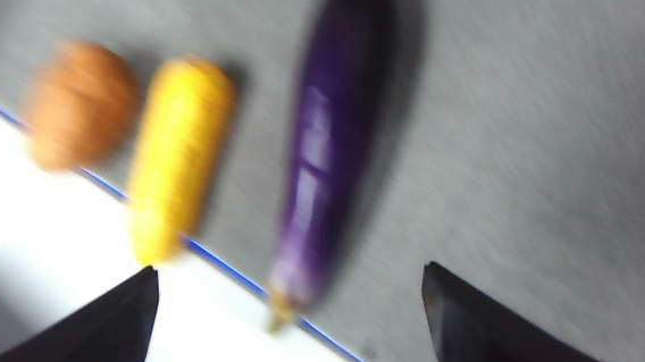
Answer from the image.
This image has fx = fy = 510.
Along the gripper's pointing direction, how far is the fingertip plane from the eggplant at <345, 68>? (Unit: meters) No need to be exact. Leave out the unit. Answer: 0.15
left or right to line up w/ the eggplant at <345, 68>? Answer: right
Identify whether the end effector should move up or down in the wrist image to point at the eggplant at <345, 68>. Answer: up
